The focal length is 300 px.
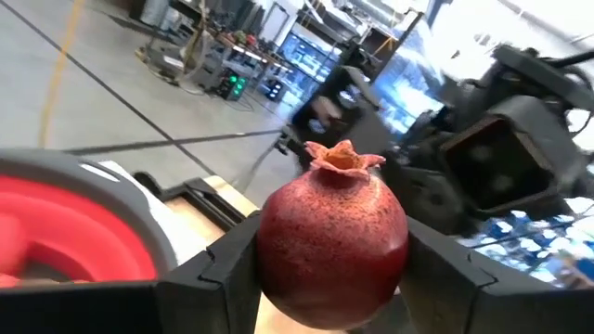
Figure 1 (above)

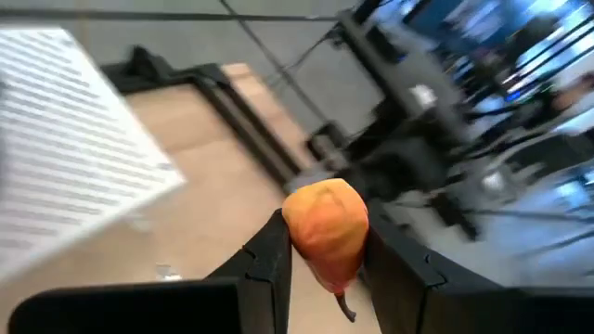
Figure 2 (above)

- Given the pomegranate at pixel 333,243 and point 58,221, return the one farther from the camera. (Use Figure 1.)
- Point 58,221 is farther.
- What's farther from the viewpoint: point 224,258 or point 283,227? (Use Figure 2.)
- point 224,258
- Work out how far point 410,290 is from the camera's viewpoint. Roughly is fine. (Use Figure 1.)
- Roughly 9 cm from the viewpoint.
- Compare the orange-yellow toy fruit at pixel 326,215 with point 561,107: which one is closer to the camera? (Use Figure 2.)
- The orange-yellow toy fruit at pixel 326,215 is closer.
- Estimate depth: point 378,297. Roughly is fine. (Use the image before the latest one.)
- It's roughly 8 cm from the lens.
